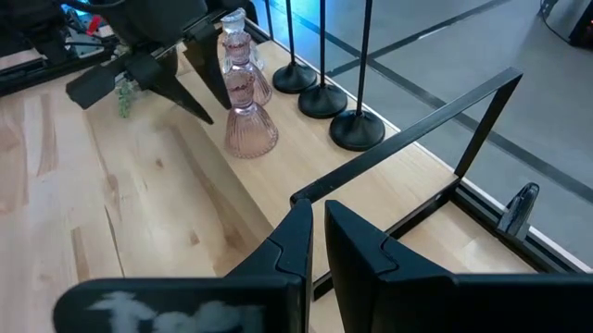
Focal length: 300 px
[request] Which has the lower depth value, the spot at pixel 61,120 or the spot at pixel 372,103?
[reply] the spot at pixel 61,120
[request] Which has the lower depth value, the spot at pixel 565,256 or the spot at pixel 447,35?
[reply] the spot at pixel 565,256
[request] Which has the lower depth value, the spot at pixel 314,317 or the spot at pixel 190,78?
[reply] the spot at pixel 314,317
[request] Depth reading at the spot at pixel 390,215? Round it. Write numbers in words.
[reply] thirty centimetres
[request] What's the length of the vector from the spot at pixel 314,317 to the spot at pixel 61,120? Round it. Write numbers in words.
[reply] fifty-four centimetres
